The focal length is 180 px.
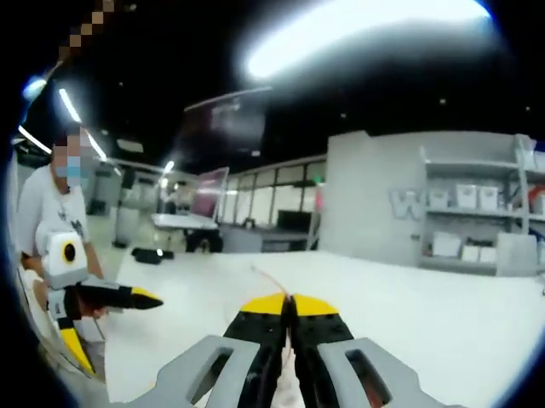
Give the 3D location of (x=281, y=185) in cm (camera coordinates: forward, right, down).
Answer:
(444.2, -4.1, -59.6)

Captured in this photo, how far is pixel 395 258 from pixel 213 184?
236.1 cm

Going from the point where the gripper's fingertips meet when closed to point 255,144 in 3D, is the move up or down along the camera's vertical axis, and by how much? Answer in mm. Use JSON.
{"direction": "up", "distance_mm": 313}

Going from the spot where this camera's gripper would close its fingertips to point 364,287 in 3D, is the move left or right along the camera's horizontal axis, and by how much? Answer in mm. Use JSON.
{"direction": "right", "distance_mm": 264}

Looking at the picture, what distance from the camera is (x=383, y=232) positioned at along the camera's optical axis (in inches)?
88.00

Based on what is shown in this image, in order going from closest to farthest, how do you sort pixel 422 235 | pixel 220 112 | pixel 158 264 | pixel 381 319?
pixel 381 319
pixel 158 264
pixel 220 112
pixel 422 235

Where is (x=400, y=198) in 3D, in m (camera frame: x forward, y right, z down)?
(2.130, 1.630, -0.158)

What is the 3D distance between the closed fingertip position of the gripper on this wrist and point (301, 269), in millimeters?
639

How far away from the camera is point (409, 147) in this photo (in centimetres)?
213.7

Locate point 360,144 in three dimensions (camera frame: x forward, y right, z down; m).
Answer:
(2.718, 1.309, -1.115)

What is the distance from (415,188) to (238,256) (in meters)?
2.410

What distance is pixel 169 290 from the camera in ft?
1.060

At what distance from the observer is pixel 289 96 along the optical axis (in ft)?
8.086

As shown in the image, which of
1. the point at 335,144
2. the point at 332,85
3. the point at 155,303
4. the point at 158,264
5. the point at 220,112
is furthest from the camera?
the point at 335,144

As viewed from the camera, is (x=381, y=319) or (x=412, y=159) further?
(x=412, y=159)

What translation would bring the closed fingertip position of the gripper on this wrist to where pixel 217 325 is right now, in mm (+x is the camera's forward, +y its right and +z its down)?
(123, -124, 144)

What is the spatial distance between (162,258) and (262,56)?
2.016 m

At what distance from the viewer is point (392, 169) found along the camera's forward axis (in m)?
2.286

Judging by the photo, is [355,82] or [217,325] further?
[355,82]

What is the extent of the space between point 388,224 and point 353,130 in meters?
1.768

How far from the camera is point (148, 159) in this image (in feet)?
12.796

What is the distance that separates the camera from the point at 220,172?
75.3cm

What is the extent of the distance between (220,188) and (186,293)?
46.7 centimetres

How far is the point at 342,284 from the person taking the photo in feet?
1.836

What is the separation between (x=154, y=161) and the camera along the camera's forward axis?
4024mm

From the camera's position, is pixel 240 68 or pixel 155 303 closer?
pixel 155 303

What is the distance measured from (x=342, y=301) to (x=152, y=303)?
43.2cm
